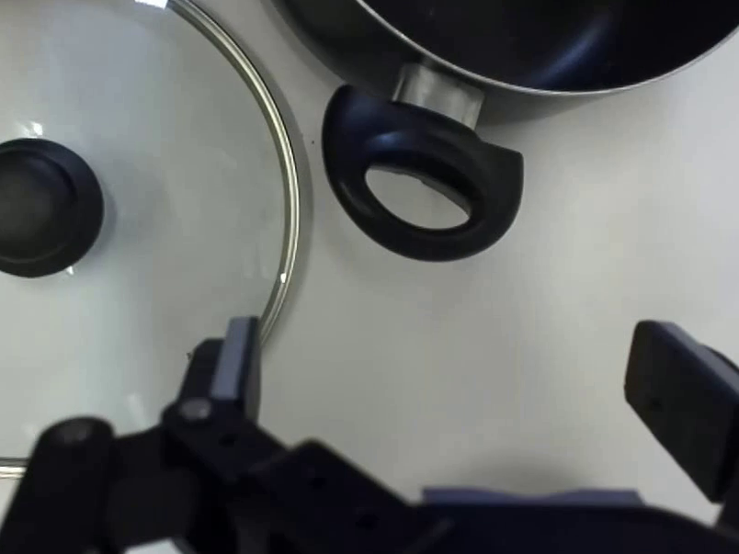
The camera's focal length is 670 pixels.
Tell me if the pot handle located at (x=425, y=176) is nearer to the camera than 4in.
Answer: Nope
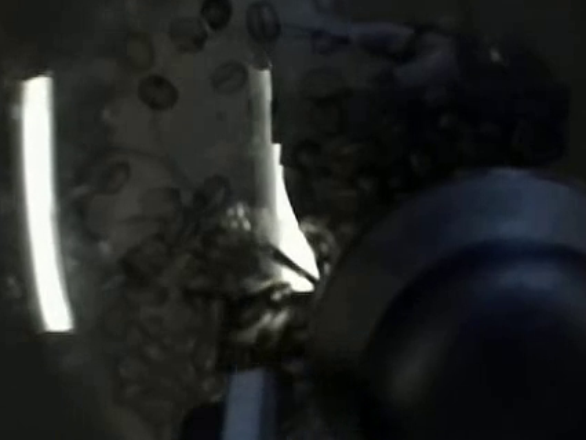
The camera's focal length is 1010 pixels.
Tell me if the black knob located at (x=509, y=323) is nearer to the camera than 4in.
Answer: Nope
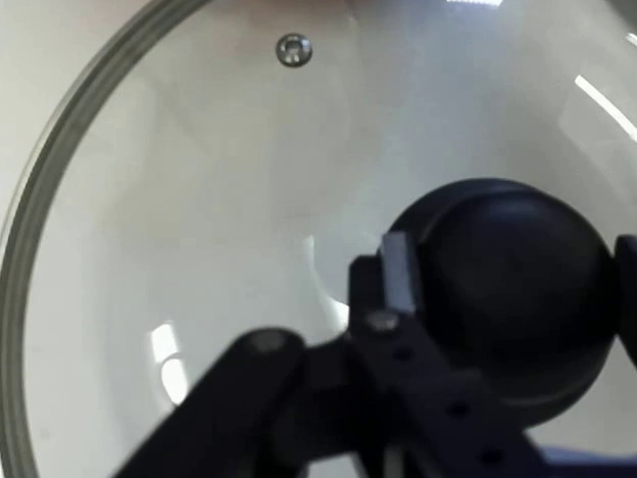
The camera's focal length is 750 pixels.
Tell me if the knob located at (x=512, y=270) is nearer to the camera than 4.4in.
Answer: Nope
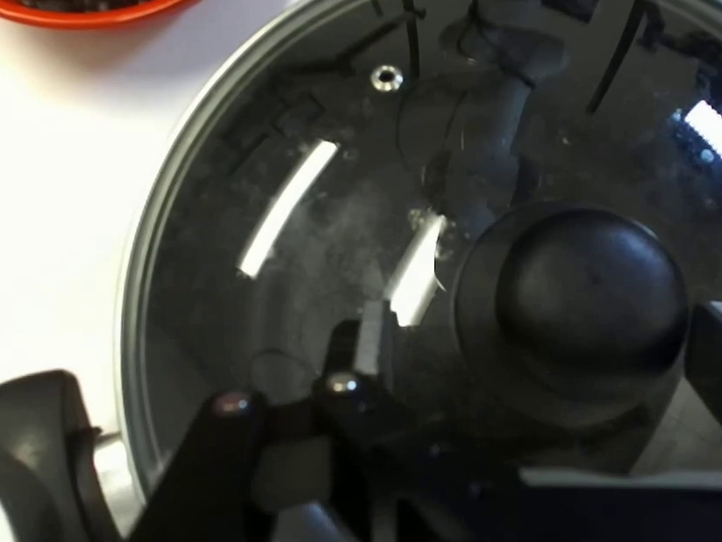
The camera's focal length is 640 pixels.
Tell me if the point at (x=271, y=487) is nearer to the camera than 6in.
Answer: Yep
